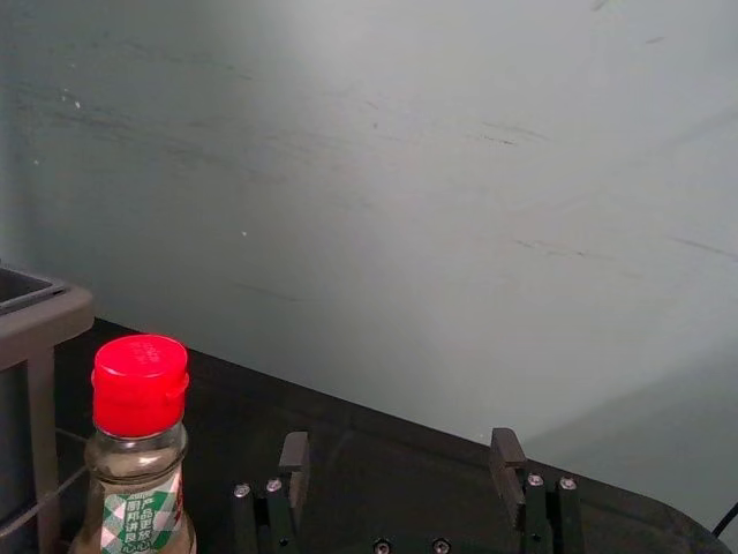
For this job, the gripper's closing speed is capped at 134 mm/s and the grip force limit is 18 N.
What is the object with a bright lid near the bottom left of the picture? A seasoning bottle with a red cap
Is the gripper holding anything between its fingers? No, nothing.
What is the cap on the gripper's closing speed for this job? The gripper's closing speed is capped at 134 mm/s.
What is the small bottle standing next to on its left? It is next to a grey, box-like object with a raised rim.
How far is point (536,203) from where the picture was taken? 62.2 cm
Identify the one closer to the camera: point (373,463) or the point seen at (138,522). the point seen at (138,522)
